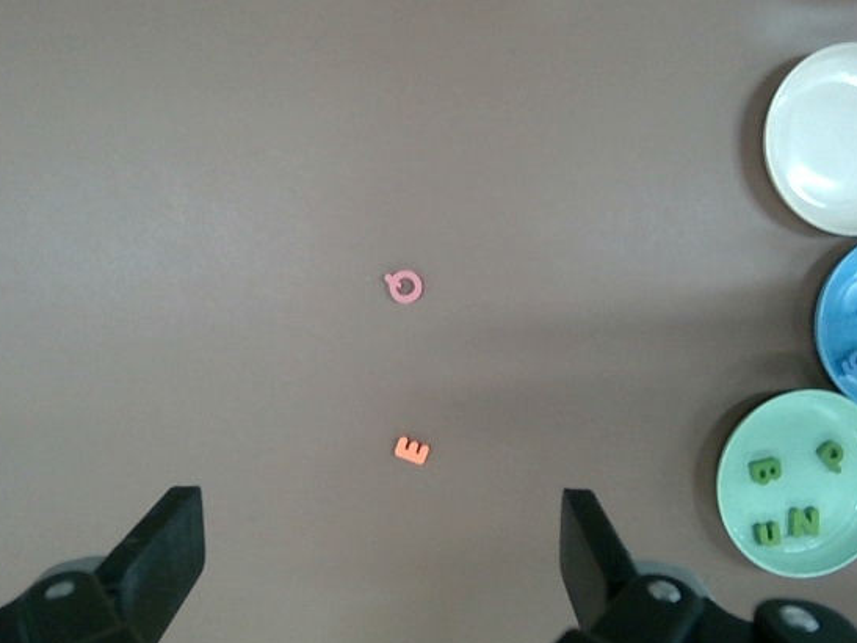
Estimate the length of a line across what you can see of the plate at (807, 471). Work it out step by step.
Actual size ≈ 19.7 cm
Edges: (805, 391), (805, 576)
Size in pixels = 576 - 391 = 185 px
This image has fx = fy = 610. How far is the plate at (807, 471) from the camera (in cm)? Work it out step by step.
Depth = focal length * actual size / size in pixels = 610 * 19.7 / 185 = 65.0 cm
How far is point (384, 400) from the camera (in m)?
0.62
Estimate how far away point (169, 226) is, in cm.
59.8
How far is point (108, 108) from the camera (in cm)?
59.0
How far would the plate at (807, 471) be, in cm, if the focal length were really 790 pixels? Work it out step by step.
Depth = focal length * actual size / size in pixels = 790 * 19.7 / 185 = 84.1 cm
